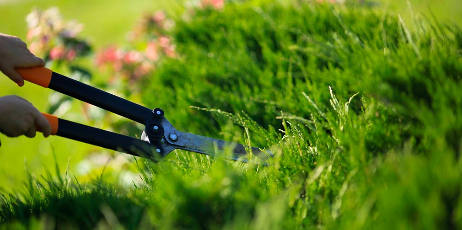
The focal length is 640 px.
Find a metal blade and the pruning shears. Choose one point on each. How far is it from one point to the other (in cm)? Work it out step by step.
Metal blade: pixel (208, 144), depth ≈ 119.4 cm
Pruning shears: pixel (138, 113), depth ≈ 123.4 cm
Difference across the image ≈ 14.9 cm
Depth difference = 123.4 − 119.4 = 4.0 cm
Distance = √(difference across the image² + depth difference²) = √(14.9² + 4.0²) = 15.4 cm
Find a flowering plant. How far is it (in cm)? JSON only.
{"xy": [58, 49], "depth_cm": 196.4}
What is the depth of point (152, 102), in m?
1.613
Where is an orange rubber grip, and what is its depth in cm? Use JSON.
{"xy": [36, 75], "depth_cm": 121.3}
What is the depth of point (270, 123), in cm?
136.5
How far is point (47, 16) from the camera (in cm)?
195.4
